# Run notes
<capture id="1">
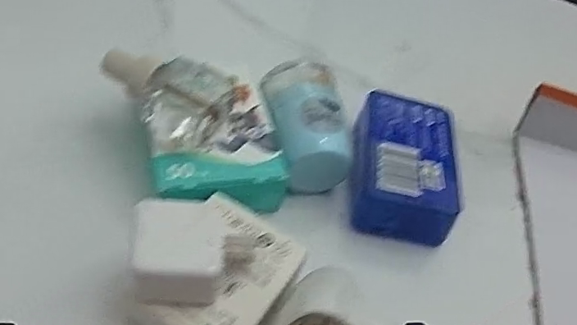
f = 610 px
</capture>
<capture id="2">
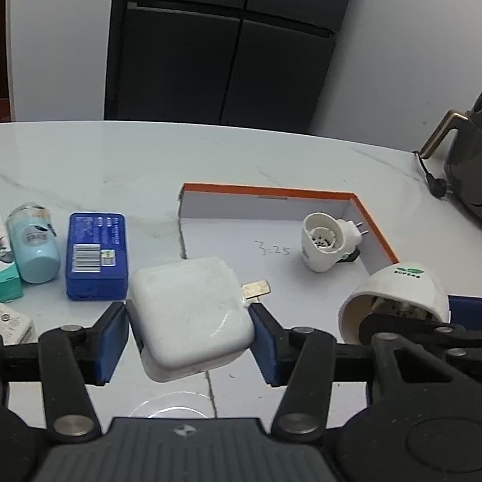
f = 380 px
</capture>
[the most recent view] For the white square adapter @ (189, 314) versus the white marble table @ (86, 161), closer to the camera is the white square adapter.
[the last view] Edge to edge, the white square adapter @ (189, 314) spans 0.043 metres.
